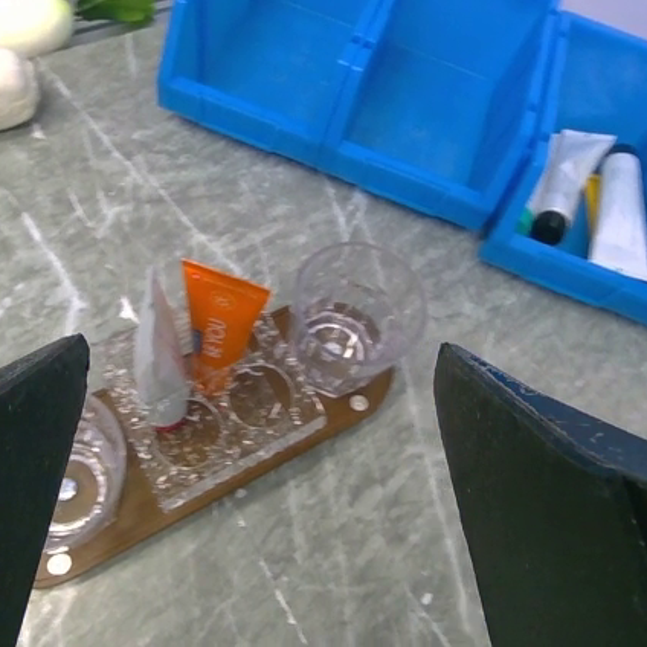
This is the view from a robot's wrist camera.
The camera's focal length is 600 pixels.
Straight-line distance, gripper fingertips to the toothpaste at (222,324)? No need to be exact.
Approx. 172 mm
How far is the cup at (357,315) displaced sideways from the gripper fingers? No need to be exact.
Right 60 mm
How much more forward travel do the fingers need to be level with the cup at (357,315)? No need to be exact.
Approx. 192 mm
